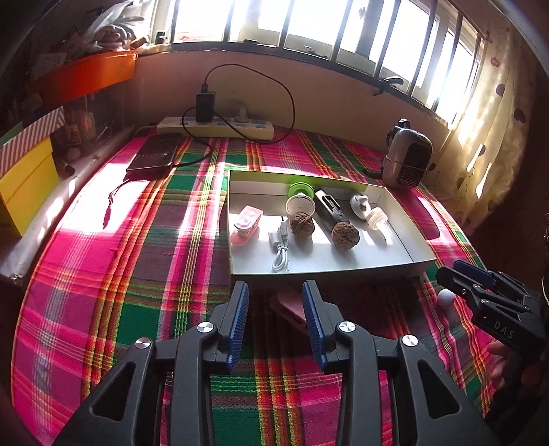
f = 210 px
- Estimate the camera's range to the point at column 200, row 143.
- From where the picture was taken, the point at column 200, row 143 is about 14.6 inches away.
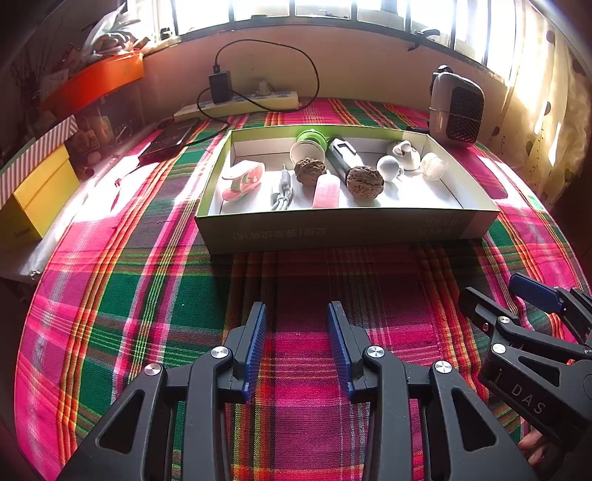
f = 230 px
- Estimate the camera's range to the point at column 344, row 108.
- From where the picture was taken, the point at column 344, row 108 is about 15.7 inches away.
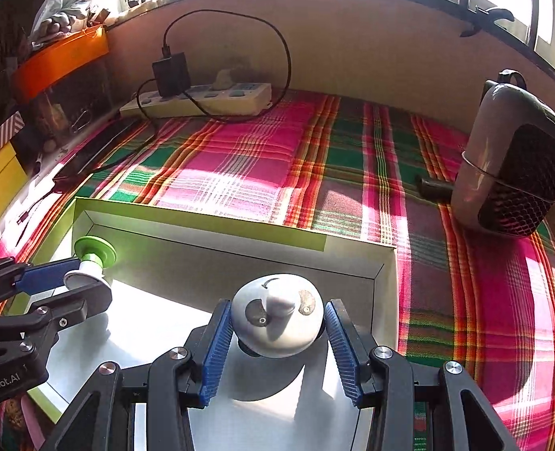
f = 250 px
- Estimate the camera's range to the point at column 365, row 231.
- From where the picture was taken, the point at column 365, row 231 is about 6.7 inches away.
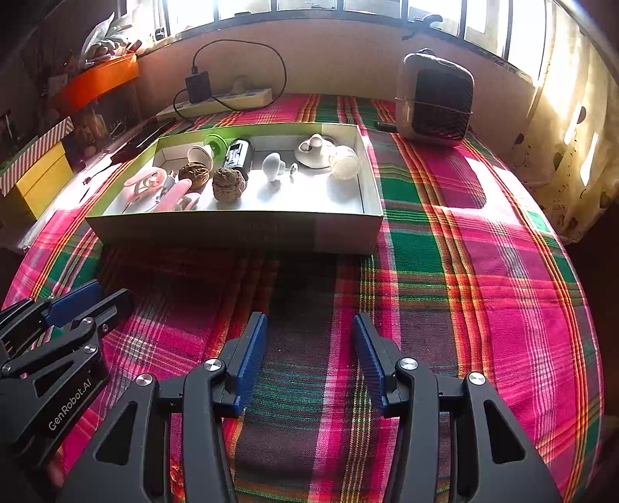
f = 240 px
- Estimate the camera's range to the point at column 353, row 163.
- From where the picture was taken, the point at column 353, row 163 is about 7.7 inches away.
